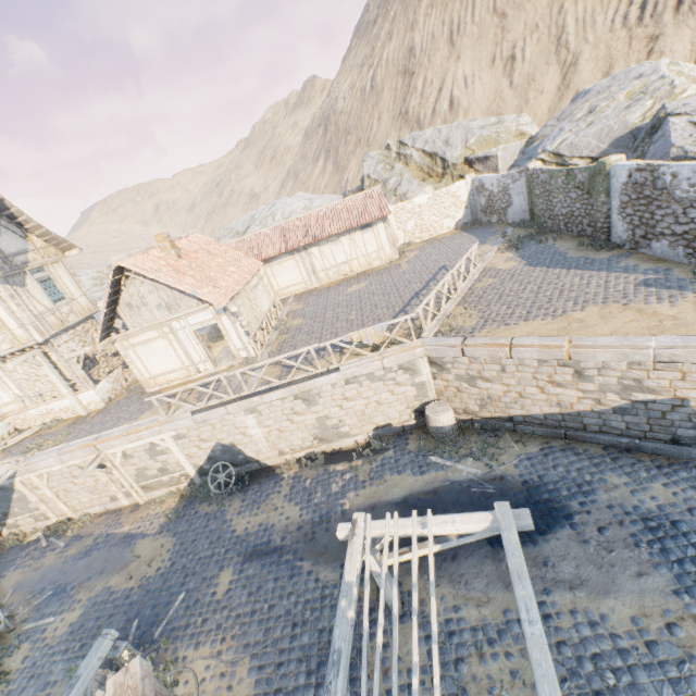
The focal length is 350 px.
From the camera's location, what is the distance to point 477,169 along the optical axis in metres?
24.6

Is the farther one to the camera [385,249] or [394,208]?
[394,208]

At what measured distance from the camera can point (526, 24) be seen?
4131 centimetres

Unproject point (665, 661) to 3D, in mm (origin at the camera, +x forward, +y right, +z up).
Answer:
(6141, 5594, -5536)

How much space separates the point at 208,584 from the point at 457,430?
30.6ft

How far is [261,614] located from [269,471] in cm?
537

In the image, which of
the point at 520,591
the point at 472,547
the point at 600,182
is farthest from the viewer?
the point at 600,182

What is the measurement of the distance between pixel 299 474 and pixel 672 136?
1868 centimetres

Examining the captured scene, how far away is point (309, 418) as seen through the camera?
13336mm

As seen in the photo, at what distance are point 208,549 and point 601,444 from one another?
1281 cm

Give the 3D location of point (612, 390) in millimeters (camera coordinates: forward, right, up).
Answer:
(9281, 7062, -1146)

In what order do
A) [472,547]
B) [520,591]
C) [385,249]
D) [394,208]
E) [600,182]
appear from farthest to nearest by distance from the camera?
[394,208]
[385,249]
[600,182]
[472,547]
[520,591]

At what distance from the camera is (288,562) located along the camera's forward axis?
33.6ft

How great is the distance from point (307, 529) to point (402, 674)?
4.68 meters

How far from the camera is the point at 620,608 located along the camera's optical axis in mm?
6945

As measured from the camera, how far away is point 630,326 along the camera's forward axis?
9195 mm

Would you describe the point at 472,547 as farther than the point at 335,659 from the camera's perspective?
Yes

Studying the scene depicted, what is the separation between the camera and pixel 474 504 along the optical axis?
9.91 m

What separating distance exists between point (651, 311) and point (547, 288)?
352cm

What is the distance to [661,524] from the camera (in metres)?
7.96

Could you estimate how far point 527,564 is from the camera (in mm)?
8141

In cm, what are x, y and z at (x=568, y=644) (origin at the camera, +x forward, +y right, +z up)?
(675, 427, -574)

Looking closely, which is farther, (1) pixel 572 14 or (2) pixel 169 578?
(1) pixel 572 14
